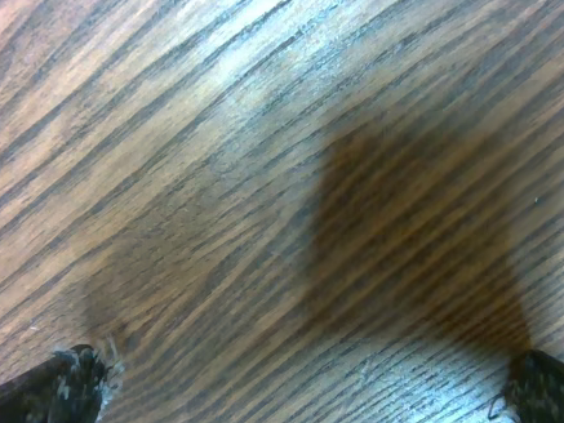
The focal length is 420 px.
Distance from camera to the point at (454, 383): does it exceed 4 cm? True or false? Answer: True.
How far from the camera would you say the point at (531, 200) is? Answer: 8.3 cm.
Which one is deeper in the image, the point at (534, 374) or the point at (1, 294)? Answer: The point at (1, 294).
Give the depth of the point at (71, 16) relative to the camera. Answer: 9.2 cm.
Q: distance between the point at (454, 383) and the point at (71, 16)? Answer: 11.8 cm.
